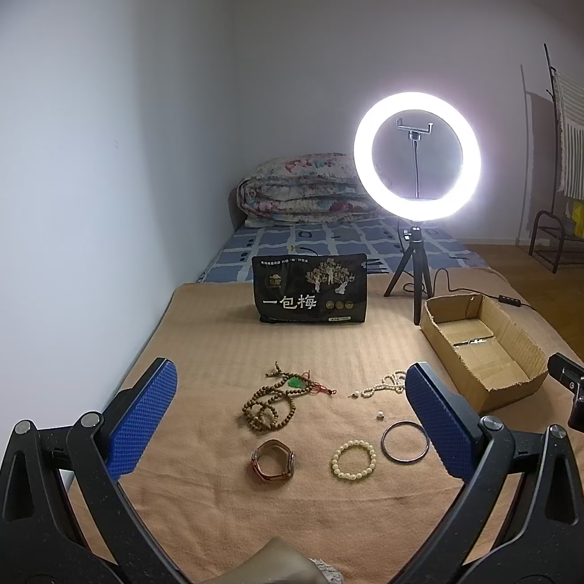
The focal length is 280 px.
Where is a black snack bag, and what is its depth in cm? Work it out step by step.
Position in the image: (295, 289)
Endpoints: (253, 289), (366, 287)
Size in the image = sqrt((366 - 253)^2 + (289 - 287)^2) = 113 px
Physical size ≈ 23.4 cm
Distance from the camera = focal length * physical size / size in the image = 280 * 23.4 / 113 = 58.0 cm
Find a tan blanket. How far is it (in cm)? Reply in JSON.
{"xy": [193, 487], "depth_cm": 27.5}
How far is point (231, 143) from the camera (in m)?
1.269
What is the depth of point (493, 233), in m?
1.745
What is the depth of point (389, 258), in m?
0.899
